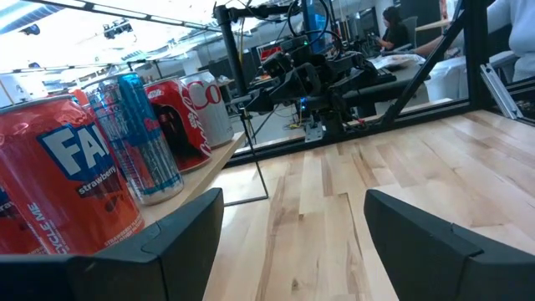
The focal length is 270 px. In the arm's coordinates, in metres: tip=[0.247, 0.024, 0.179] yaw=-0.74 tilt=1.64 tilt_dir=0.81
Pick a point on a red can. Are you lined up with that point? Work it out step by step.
Red can: at (58, 184)
Where the gripper would land if it went straight down: below the picture
Offset right in the picture ~ -0.148 m
Offset up in the picture ~ 0.061 m
Picture right, in the arm's axes = (cos(yaw), sin(yaw)) = (cos(-0.74), sin(-0.74)) = (0.738, -0.674)
Picture up, in the arm's axes = (-sin(yaw), cos(yaw)) = (0.674, 0.738)
Move = offset right * picture right + offset up * picture up = -0.148 * (0.738, -0.674) + 0.061 * (0.674, 0.738) = (-0.068, 0.145) m
Target = tip + move = (0.247, 0.024) + (-0.068, 0.145) = (0.179, 0.169) m
Distance to move = sqrt((-0.068)**2 + 0.145**2) = 0.160 m
Lined up (within 0.02 m)? 0.160 >= 0.02, so no
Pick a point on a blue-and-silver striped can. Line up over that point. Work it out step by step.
Blue-and-silver striped can: at (137, 137)
Where the gripper would land if it went straight down: below the picture
Offset right in the picture ~ -0.142 m
Offset up in the picture ~ 0.166 m
Picture right, in the arm's axes = (cos(yaw), sin(yaw)) = (cos(-0.74), sin(-0.74)) = (0.738, -0.674)
Picture up, in the arm's axes = (-sin(yaw), cos(yaw)) = (0.674, 0.738)
Move = offset right * picture right + offset up * picture up = -0.142 * (0.738, -0.674) + 0.166 * (0.674, 0.738) = (0.007, 0.218) m
Target = tip + move = (0.247, 0.024) + (0.007, 0.218) = (0.254, 0.242) m
Distance to move = sqrt(0.007**2 + 0.218**2) = 0.218 m
Lined up before the move (within 0.02 m)? 0.218 >= 0.02, so no
